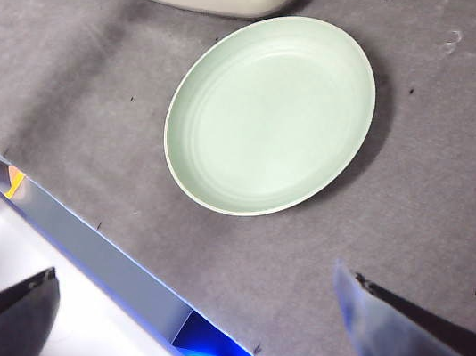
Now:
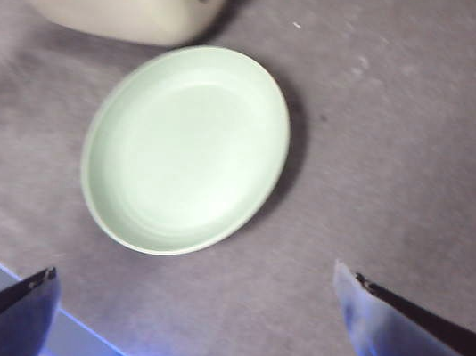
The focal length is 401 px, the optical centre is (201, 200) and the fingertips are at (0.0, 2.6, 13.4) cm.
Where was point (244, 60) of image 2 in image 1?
[331, 31]
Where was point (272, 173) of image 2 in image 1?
[353, 144]
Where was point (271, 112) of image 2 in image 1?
[356, 84]
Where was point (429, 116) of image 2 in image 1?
out of view
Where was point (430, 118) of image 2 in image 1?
out of view
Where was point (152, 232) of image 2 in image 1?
[226, 195]
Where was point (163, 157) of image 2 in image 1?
[240, 125]
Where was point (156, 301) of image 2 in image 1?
[228, 260]
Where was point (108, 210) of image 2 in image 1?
[185, 172]
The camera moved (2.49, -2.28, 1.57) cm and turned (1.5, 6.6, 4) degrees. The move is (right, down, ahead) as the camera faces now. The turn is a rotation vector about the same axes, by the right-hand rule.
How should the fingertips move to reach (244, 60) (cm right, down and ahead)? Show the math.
In image 1: (331, 31)
Lens distortion: small
Corrected for the turn = (331, 31) rotated by (-1.5, -6.6, -4) degrees = (269, 41)
Parallax in x = 269 - 244 = 25 px
Pixels from centre = 269 - 201 = 68 px
Depth = (focal length * move right - pixels from centre * move ahead) / parallax = (401 * 2.49 - 68 * 1.57) / 25 = (998.49 - 106.76) / 25 = 891.73 / 25 = 35.7 cm
Right of the camera = (x - centre x) * depth / focal length = (244 - 201) * 35.7 / 401 = 3.8 cm
Down from the camera = (y - centre y) * depth / focal length = (60 - 200) * 35.7 / 401 = -12.5 cm
From the fingertips = (right, down, depth) - fingertips = (3.8, -12.5, 35.7) - (0.0, 2.6, 13.4) = (3.8, -15.1, 22.3) cm
Between the fingers? no
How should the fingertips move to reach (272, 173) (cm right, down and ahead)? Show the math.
In image 1: (353, 144)
Lens distortion: small
Corrected for the turn = (353, 144) rotated by (-1.5, -6.6, -4) degrees = (298, 148)
Parallax in x = 298 - 272 = 26 px
Pixels from centre = 298 - 201 = 97 px
Depth = (focal length * move right - pixels from centre * move ahead) / parallax = (401 * 2.49 - 97 * 1.57) / 26 = (998.49 - 152.29) / 26 = 846.2 / 26 = 32.5 cm
Right of the camera = (x - centre x) * depth / focal length = (272 - 201) * 32.5 / 401 = 5.8 cm
Down from the camera = (y - centre y) * depth / focal length = (173 - 200) * 32.5 / 401 = -2.2 cm
From the fingertips = (right, down, depth) - fingertips = (5.8, -2.2, 32.5) - (0.0, 2.6, 13.4) = (5.8, -4.8, 19.1) cm
Between the fingers? no
